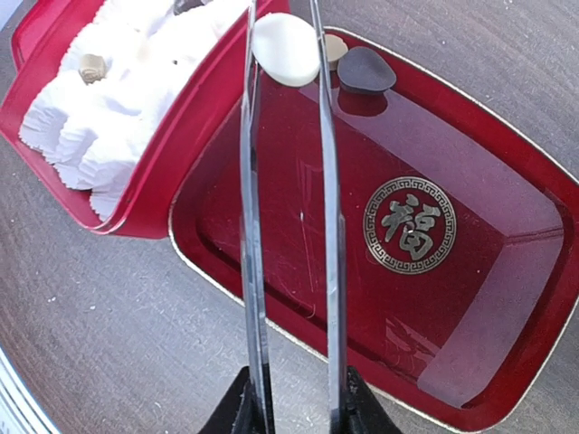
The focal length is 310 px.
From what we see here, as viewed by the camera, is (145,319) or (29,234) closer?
(145,319)

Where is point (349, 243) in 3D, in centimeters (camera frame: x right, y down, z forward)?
(3.1, 1.6, 16.8)

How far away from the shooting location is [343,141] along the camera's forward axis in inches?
6.92

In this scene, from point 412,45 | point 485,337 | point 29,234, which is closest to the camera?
point 485,337

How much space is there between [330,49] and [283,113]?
50 millimetres

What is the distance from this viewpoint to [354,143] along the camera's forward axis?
0.175 m

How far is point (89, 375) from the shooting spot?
0.600 ft

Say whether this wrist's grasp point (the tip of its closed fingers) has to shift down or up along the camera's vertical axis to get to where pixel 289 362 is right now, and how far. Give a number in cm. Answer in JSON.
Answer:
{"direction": "down", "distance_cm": 3.2}

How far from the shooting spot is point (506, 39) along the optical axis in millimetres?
169

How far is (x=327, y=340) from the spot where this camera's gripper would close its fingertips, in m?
0.069

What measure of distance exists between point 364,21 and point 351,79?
0.226 ft

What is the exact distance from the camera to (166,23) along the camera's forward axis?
0.618 feet

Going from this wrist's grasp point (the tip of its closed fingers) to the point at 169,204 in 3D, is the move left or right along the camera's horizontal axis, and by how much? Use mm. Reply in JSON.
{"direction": "left", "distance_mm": 72}

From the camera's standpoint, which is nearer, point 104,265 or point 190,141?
point 190,141

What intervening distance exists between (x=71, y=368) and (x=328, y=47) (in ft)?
1.010

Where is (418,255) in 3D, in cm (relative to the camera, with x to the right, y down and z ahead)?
(7.0, 2.3, 16.2)

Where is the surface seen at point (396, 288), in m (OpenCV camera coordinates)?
(0.057, 0.041, 0.161)

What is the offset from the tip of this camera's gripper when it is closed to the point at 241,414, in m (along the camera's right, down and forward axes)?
(-0.015, -0.006, -0.029)

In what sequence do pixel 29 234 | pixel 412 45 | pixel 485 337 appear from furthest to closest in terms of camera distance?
pixel 29 234
pixel 412 45
pixel 485 337

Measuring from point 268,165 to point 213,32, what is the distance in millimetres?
97

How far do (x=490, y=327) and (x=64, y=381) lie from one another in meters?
0.327

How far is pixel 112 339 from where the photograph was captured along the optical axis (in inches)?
7.21

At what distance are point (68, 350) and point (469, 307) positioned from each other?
296mm

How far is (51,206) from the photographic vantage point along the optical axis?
0.674 ft

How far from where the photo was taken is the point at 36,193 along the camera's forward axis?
0.211 metres

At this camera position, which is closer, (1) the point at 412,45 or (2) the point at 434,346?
(2) the point at 434,346

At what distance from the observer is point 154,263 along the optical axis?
185 mm
